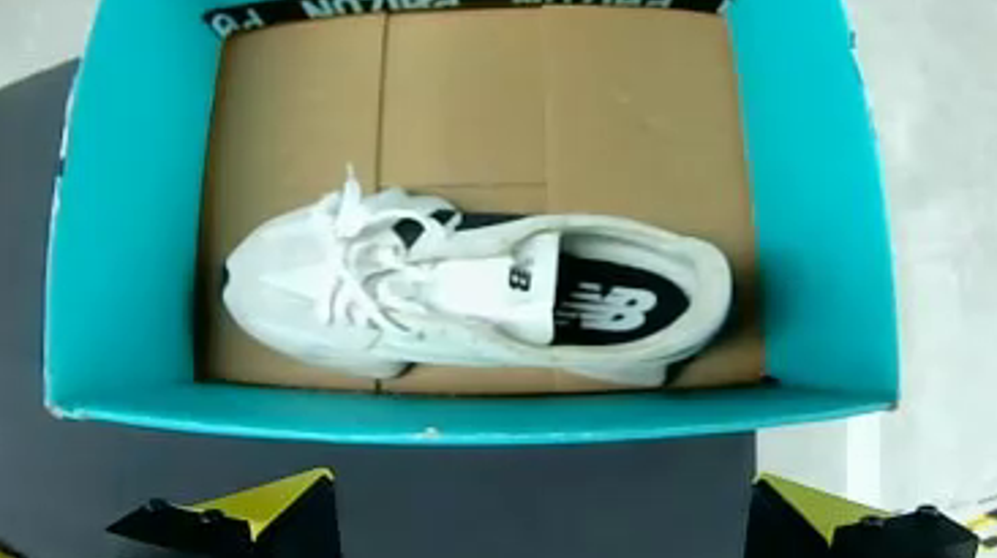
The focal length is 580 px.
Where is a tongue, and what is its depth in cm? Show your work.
Location: (508, 289)
Edges: (430, 278), (555, 289)
Size in the image = √((555 − 430)² + (289 − 278)²) = 125 px
Physical size ≈ 6.1 cm
Distance = focal length × physical size ÷ size in the image = 580 × 6.1 ÷ 125 = 28.3 cm
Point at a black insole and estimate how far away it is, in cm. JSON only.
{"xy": [611, 303], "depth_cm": 32.1}
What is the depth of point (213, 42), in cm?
36.3
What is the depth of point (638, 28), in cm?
38.9
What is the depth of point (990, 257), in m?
1.190
